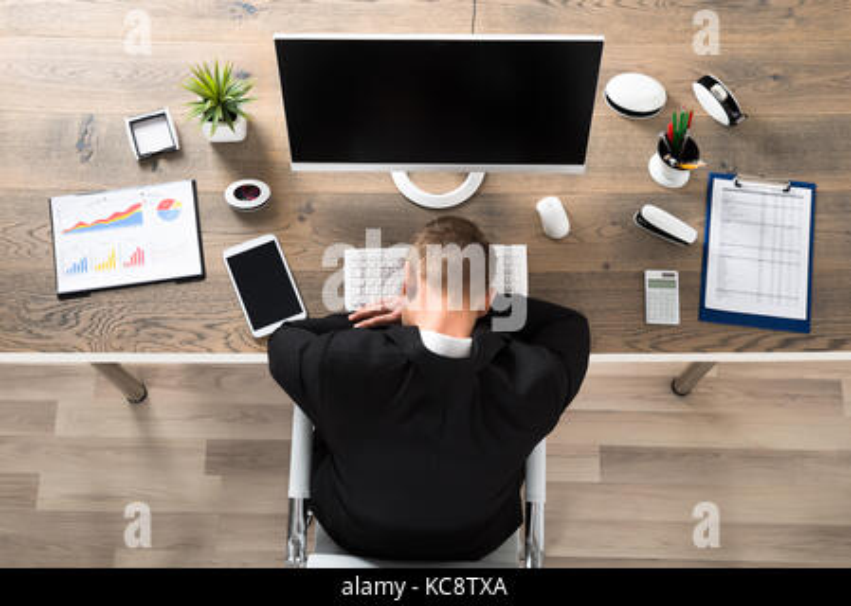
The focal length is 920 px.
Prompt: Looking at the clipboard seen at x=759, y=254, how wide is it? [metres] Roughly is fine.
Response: Looks like 0.23 m.

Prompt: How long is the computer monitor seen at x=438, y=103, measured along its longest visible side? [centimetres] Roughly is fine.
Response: around 58 cm

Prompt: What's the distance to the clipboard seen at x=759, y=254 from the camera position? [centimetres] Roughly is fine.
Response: Approximately 193 cm.

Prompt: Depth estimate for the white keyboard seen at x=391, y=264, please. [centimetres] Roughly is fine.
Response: Depth: 191 cm.

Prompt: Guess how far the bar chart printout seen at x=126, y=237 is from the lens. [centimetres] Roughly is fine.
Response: Its depth is about 192 cm.

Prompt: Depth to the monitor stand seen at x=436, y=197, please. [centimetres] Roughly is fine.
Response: Maybe 194 cm.

